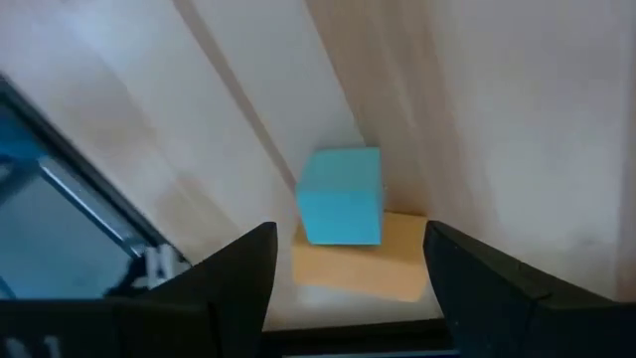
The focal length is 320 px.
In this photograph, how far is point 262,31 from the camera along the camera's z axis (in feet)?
0.370

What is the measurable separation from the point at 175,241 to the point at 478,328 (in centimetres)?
17.9

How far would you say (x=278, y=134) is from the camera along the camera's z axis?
13.8 centimetres

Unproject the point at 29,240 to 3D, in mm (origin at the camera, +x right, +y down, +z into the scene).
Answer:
(-213, 42, 230)

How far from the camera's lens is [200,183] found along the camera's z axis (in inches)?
6.48

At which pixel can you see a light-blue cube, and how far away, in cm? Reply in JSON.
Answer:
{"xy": [341, 195], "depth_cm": 11.5}

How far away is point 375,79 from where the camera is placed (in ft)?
0.381

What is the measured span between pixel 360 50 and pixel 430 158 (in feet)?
0.171

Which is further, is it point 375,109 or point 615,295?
point 615,295

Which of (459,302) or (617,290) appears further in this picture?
(617,290)

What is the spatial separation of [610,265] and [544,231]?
0.126 feet

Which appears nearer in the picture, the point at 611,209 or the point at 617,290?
the point at 611,209

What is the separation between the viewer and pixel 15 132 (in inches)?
6.34

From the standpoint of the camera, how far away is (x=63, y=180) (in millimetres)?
181

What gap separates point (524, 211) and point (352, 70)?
3.80 inches

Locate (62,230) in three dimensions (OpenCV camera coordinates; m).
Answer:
(-0.177, 0.033, 0.215)

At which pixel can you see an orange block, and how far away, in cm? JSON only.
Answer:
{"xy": [363, 264], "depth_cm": 13.5}

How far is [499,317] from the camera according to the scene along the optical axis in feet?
0.224

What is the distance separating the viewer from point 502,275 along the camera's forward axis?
6.7 cm
